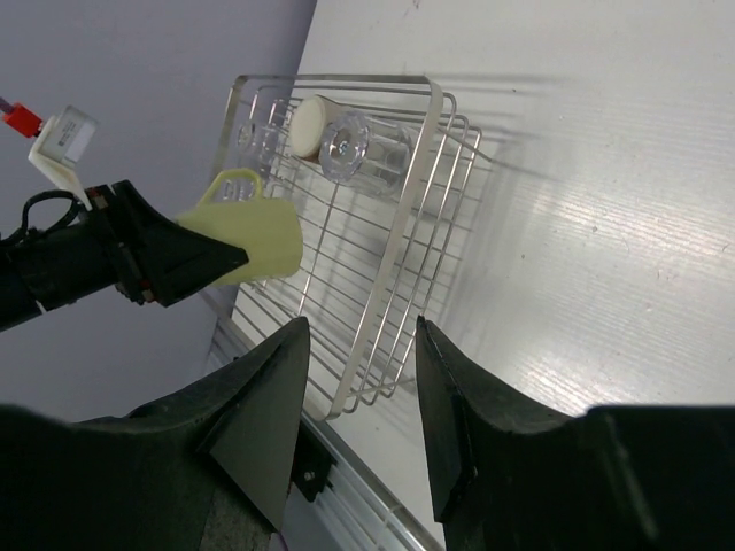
Sideways move to line up with the pale yellow-green mug, please. Tell me briefly.
Answer:
Around 10.6 centimeters left.
Would moving the gripper 32 centimeters in its pointing direction leave it still before the pale yellow-green mug? Reply YES or NO.
Answer:
NO
Give the lateral move that would center the gripper on the rack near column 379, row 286. Tell me briefly.
Answer:
0.6 centimeters right, approximately.
How far must I push the gripper forward so the fingertips line up with the rack? Tell me briefly.
Answer:
14.6 centimeters more.
